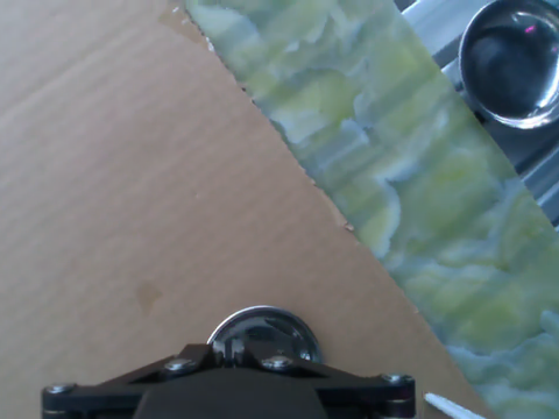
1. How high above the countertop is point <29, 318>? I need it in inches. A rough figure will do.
0 in
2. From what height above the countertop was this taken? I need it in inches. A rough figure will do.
11 in
